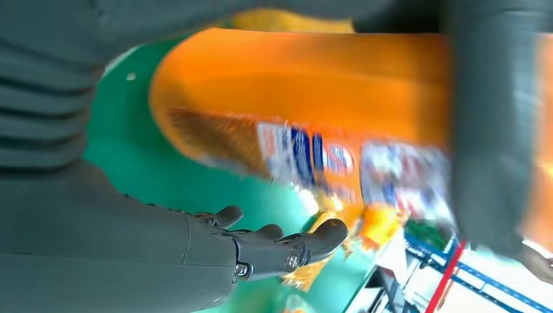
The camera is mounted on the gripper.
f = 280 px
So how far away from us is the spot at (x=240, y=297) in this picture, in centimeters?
36.3 cm
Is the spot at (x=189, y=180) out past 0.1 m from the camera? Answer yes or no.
yes
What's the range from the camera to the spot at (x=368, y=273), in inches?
28.4 in
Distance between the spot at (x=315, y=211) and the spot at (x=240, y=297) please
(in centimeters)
15.5 cm
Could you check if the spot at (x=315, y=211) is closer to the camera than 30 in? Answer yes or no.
yes
